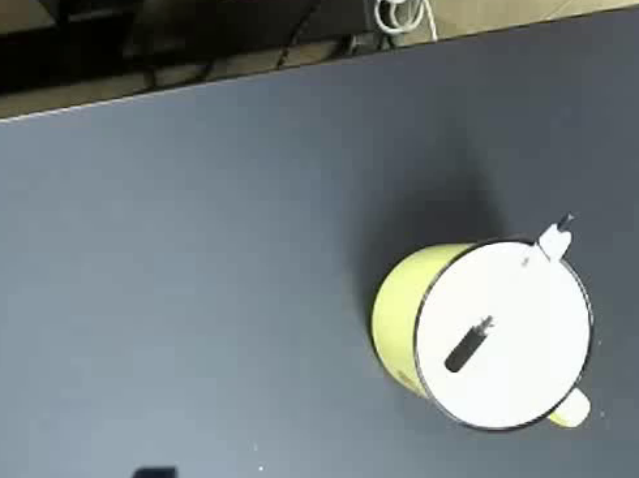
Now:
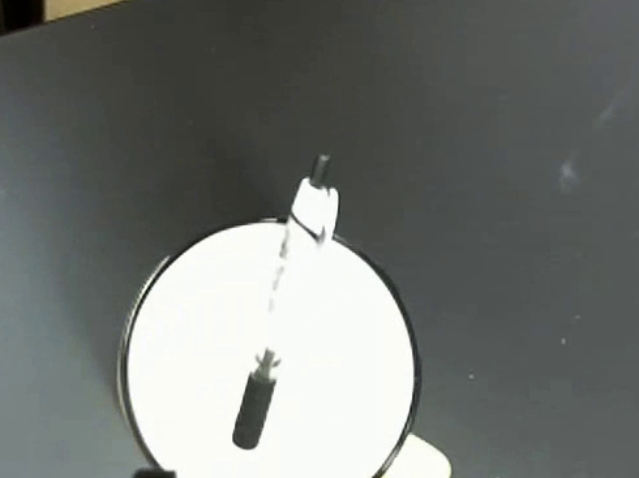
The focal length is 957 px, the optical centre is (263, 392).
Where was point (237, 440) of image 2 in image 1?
[450, 368]
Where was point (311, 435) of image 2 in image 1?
[505, 375]
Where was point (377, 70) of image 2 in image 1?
[579, 116]
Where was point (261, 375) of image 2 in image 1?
[479, 330]
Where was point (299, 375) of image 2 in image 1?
[505, 336]
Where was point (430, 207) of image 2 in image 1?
[595, 219]
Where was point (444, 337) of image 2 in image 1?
hidden
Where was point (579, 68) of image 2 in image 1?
out of view
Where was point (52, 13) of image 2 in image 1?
out of view
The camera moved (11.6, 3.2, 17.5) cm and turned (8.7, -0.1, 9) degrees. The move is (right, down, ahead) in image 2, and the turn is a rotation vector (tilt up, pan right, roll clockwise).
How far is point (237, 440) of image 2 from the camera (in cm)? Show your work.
In image 1: (450, 368)
Lens distortion: small
Corrected for the turn = (450, 368) rotated by (-8.7, 0.1, -9) degrees = (458, 484)
Parallax in x = 458 - 237 = 221 px
Pixels from centre = 458 - 263 = 195 px
Depth = (focal length * move right - pixels from centre * move ahead) / parallax = (957 * 11.6 - 195 * 17.5) / 221 = (11101.2 - 3412.5) / 221 = 7688.7 / 221 = 34.8 cm
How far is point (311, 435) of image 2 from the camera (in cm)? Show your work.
In image 1: (505, 375)
Lens distortion: small
Corrected for the turn = (505, 375) rotated by (-8.7, 0.1, -9) degrees = (514, 482)
Parallax in x = 514 - 311 = 203 px
Pixels from centre = 514 - 263 = 251 px
Depth = (focal length * move right - pixels from centre * move ahead) / parallax = (957 * 11.6 - 251 * 17.5) / 203 = (11101.2 - 4392.5) / 203 = 6708.7 / 203 = 33.0 cm
